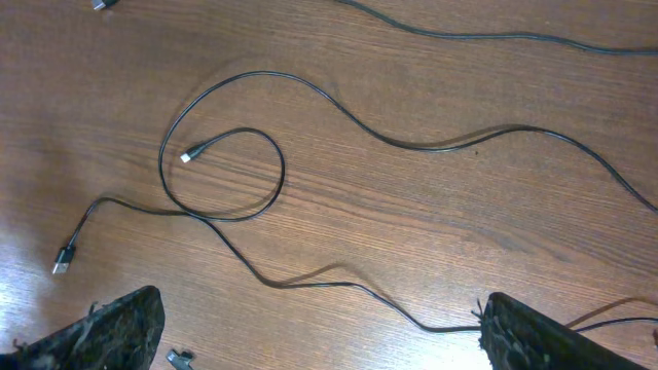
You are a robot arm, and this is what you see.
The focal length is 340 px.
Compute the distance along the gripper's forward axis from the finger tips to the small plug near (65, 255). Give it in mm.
Close to 219mm.
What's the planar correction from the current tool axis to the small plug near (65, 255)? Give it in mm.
Move the gripper 283mm to the left and 147mm down.
